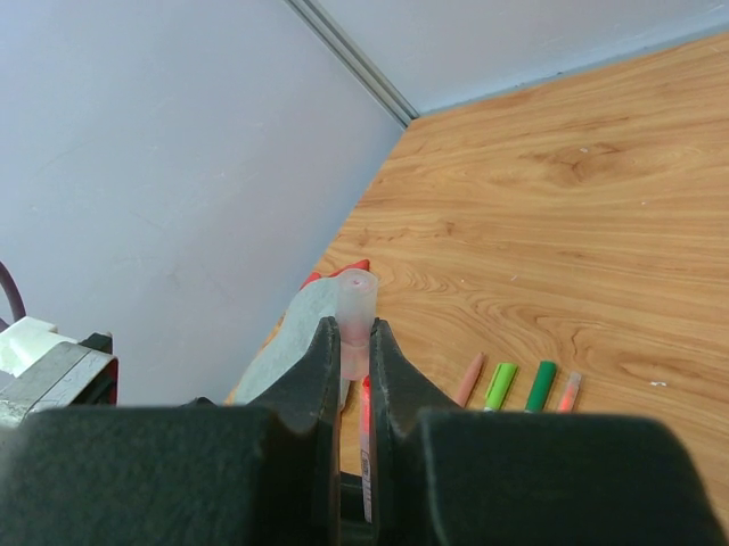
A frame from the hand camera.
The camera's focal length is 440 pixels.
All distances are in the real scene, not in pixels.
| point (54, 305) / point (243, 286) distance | 11.1 inches |
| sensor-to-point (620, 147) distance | 16.8 inches |
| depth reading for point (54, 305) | 25.6 inches |
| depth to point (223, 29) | 28.2 inches |
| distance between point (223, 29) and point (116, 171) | 11.4 inches |
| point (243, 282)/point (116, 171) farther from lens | Point (243, 282) |
